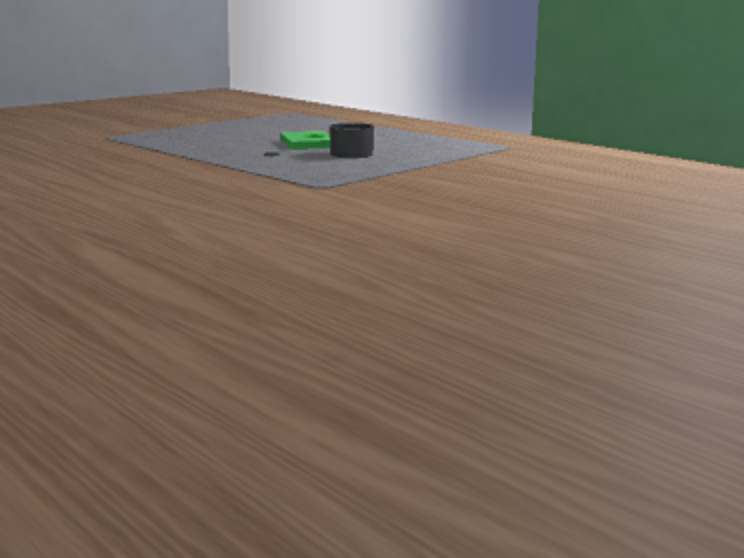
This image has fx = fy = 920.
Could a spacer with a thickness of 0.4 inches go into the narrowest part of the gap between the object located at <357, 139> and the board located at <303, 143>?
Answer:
Yes
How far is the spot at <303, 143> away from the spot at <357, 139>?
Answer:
3.5 inches
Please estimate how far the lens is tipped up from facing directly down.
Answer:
72°
